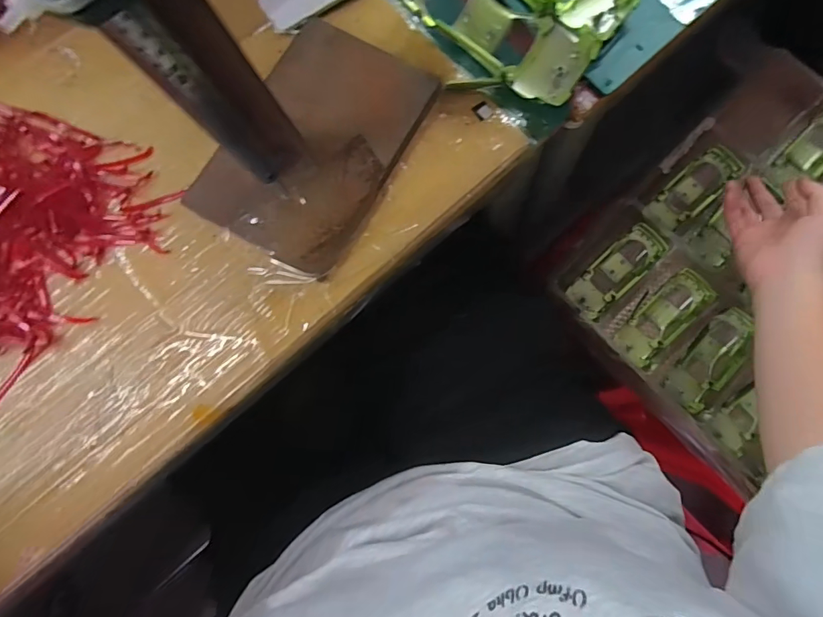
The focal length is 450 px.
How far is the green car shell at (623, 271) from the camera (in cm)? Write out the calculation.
Opposite edges: (577, 311), (658, 233)
Actual size ≈ 14.5 cm
Apparent size = √((658 − 577)² + (311 − 233)²) = 112 px
Depth = focal length × actual size ÷ apparent size = 450 × 14.5 ÷ 112 = 58.3 cm
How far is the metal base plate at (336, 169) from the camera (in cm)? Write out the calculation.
Opposite edges: (370, 43), (251, 244)
Actual size ≈ 14.7 cm
Apparent size = √((370 − 251)² + (244 − 43)²) = 234 px
Depth = focal length × actual size ÷ apparent size = 450 × 14.7 ÷ 234 = 28.3 cm
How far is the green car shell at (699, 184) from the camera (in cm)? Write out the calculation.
Opposite edges: (656, 225), (733, 153)
Actual size ≈ 14.0 cm
Apparent size = √((733 − 656)² + (225 − 153)²) = 105 px
Depth = focal length × actual size ÷ apparent size = 450 × 14.0 ÷ 105 = 60.0 cm
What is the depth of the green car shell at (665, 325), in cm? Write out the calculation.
Opposite edges: (623, 357), (703, 277)
Actual size ≈ 14.3 cm
Apparent size = √((703 − 623)² + (357 − 277)²) = 113 px
Depth = focal length × actual size ÷ apparent size = 450 × 14.3 ÷ 113 = 56.9 cm
